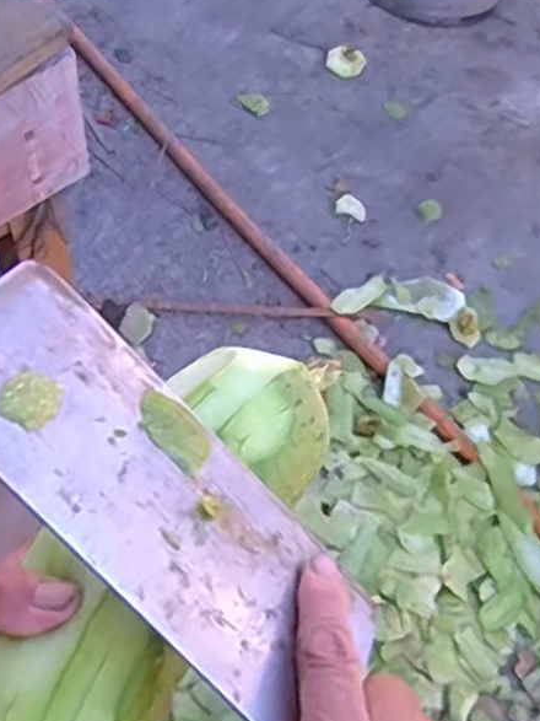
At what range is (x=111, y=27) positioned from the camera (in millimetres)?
1261

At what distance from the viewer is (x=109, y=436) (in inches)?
11.47

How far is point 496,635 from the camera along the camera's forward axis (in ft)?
2.731

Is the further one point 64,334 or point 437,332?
point 437,332

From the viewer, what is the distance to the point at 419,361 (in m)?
1.001

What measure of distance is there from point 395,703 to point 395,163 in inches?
38.48

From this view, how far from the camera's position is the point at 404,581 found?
0.834 metres

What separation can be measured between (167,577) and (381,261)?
83.8 centimetres

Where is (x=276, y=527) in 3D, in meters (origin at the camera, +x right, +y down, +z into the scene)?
(0.003, 0.067, 0.332)

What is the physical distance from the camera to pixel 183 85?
1212 mm

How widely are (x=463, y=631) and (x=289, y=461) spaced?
1.783 feet

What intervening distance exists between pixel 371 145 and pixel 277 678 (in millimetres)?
1004

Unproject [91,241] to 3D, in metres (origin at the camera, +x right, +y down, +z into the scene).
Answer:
(-0.232, -0.155, 1.032)

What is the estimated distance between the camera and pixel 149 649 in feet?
1.003

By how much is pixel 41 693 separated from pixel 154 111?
3.288 ft

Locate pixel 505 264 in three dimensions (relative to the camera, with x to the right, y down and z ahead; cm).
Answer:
(32.1, -13.2, 108.8)

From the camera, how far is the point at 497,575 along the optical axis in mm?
858

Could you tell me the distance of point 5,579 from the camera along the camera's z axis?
0.300 m

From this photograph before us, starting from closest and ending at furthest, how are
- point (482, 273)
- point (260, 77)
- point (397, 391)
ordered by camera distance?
point (397, 391), point (482, 273), point (260, 77)

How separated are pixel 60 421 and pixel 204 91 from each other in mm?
1026

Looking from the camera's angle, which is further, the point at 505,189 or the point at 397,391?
the point at 505,189

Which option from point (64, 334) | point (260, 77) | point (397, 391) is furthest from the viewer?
point (260, 77)
